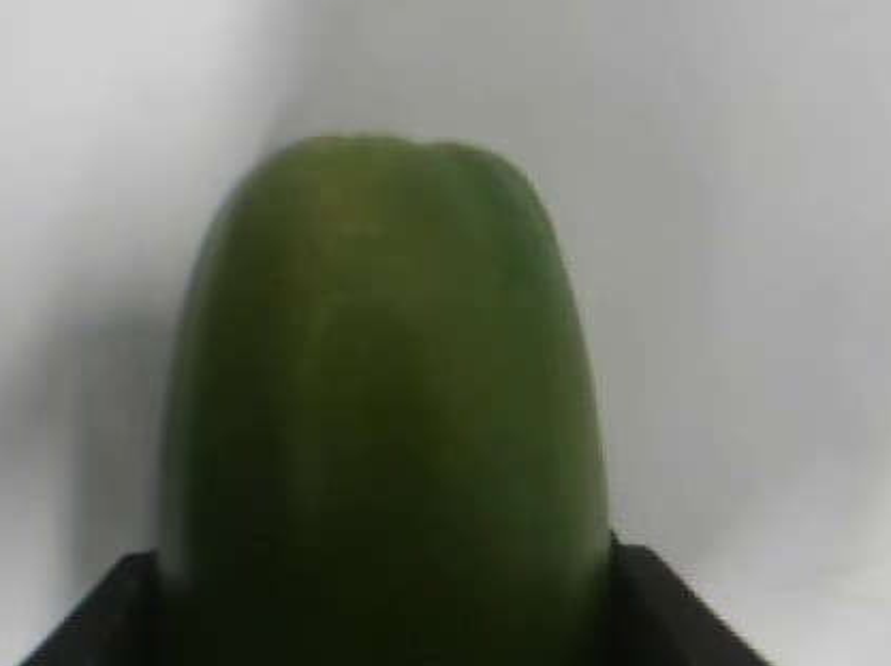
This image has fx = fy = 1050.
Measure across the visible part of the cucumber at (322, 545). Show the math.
True size ≈ 4.5 cm
Opposite edges: (159, 545), (607, 545)
Apparent size = 607 - 159 = 448 px
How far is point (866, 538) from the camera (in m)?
0.126
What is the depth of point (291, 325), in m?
0.094
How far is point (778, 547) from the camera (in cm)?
12.7
